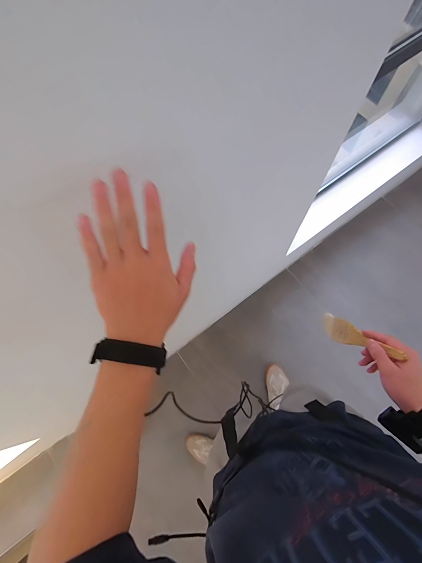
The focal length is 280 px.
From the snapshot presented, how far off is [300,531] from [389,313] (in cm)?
156.4

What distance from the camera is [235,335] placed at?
5.087 ft

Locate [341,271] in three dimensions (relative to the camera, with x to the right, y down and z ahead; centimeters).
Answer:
(74.9, -5.9, 160.5)

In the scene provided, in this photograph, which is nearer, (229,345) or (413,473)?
(413,473)

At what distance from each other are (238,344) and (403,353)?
111.4 centimetres

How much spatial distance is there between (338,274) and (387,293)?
282 mm

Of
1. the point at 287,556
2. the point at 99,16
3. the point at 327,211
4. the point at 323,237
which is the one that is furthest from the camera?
the point at 327,211

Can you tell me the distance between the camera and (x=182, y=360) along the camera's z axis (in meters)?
1.440

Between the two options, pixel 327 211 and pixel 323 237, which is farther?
pixel 327 211

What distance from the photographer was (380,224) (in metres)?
1.746

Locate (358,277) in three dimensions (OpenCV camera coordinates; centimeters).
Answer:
(84.1, -2.3, 160.1)

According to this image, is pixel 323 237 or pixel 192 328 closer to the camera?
pixel 192 328

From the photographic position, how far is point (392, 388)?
17.93 inches

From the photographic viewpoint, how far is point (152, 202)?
0.289 m

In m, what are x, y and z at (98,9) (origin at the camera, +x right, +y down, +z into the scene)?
(-0.297, -0.718, 0.740)

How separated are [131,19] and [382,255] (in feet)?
5.373

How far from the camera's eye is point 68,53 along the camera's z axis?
0.834m

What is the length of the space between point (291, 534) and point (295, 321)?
54.15 inches

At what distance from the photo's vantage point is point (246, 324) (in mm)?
1571

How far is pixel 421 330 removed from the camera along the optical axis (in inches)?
58.88

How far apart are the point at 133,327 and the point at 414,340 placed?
1.737m

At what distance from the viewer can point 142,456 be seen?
52.28 inches

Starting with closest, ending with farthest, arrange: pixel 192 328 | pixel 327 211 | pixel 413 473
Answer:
pixel 413 473 → pixel 192 328 → pixel 327 211
